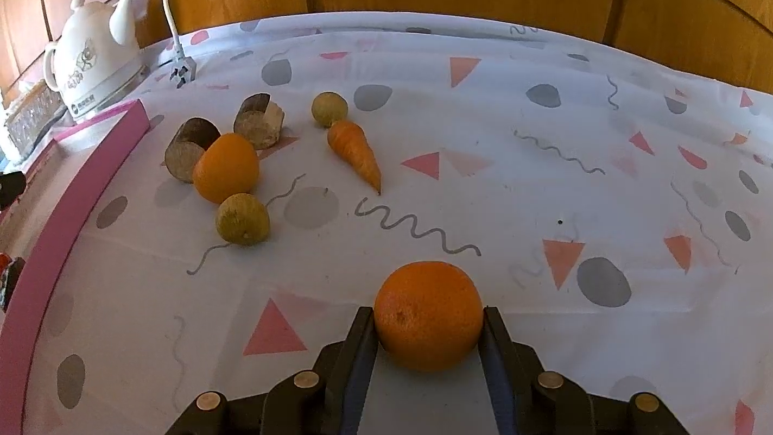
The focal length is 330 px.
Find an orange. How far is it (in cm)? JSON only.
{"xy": [426, 298], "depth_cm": 10.3}
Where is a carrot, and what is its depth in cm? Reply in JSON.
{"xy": [355, 152], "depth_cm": 18.4}
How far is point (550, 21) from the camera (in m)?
0.34
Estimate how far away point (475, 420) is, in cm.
10.3
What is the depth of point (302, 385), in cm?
7.3
